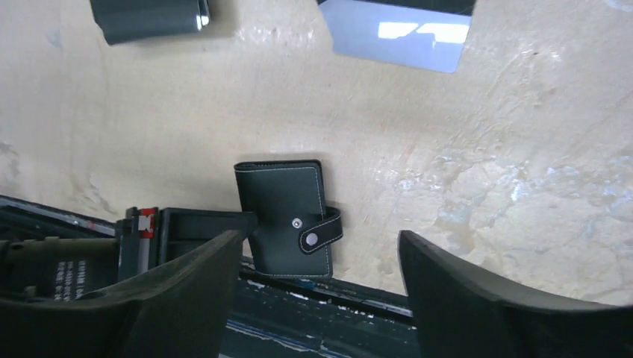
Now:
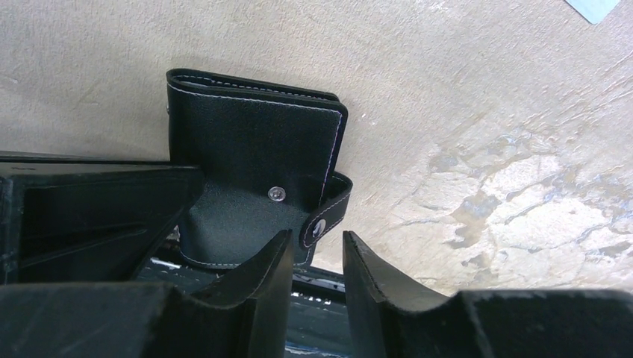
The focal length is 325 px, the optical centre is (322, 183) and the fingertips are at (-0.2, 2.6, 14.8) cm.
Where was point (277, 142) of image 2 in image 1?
[287, 189]
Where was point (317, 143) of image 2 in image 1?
[308, 185]
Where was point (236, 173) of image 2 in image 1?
[274, 214]
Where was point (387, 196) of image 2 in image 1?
[377, 216]
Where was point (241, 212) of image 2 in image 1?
[281, 238]
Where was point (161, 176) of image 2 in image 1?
[231, 214]
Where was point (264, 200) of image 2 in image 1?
[291, 228]
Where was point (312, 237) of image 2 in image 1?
[310, 246]
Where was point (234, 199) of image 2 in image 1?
[277, 230]
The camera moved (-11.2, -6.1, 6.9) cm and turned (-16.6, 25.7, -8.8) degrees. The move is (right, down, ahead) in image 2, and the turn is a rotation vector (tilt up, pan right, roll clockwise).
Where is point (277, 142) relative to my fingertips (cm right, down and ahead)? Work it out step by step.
Match in image 1: (287, 189)
Lens distortion: small
With the camera's turn undone = (287, 189) rotated by (16.6, -25.7, 8.8) degrees = (122, 64)
Shift in x = 122 - 277 = -155 px
Pixels from centre = 122 - 322 = -200 px
Depth = (focal length * move right - pixels from centre * move ahead) / shift = (325 * (-11.2) - (-200) * 6.9) / (-155) = (-3640 - (-1380)) / (-155) = -2260 / (-155) = 14.6 cm
Right of the camera = (x - centre x) * depth / focal length = (277 - 322) * 14.6 / 325 = -2.0 cm
Down from the camera = (y - centre y) * depth / focal length = (142 - 183) * 14.6 / 325 = -1.8 cm
Offset = (right, down, depth) - fingertips = (-2.0, -1.8, 14.6) - (-0.2, 2.6, 14.8) = (-1.8, -4.4, -0.2) cm
Is that point where the fingertips would close? no
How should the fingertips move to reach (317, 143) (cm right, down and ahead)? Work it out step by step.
Match in image 1: (308, 185)
Lens distortion: small
With the camera's turn undone = (308, 185) rotated by (16.6, -25.7, 8.8) degrees = (151, 65)
Shift in x = 151 - 317 = -166 px
Pixels from centre = 151 - 322 = -171 px
Depth = (focal length * move right - pixels from centre * move ahead) / shift = (325 * (-11.2) - (-171) * 6.9) / (-166) = (-3640 - (-1179.9)) / (-166) = -2460.1 / (-166) = 14.8 cm
Right of the camera = (x - centre x) * depth / focal length = (317 - 322) * 14.8 / 325 = -0.2 cm
Down from the camera = (y - centre y) * depth / focal length = (143 - 183) * 14.8 / 325 = -1.8 cm
Offset = (right, down, depth) - fingertips = (-0.2, -1.8, 14.8) - (-0.2, 2.6, 14.8) = (0.0, -4.4, 0.0) cm
Is that point where the fingertips would close? no
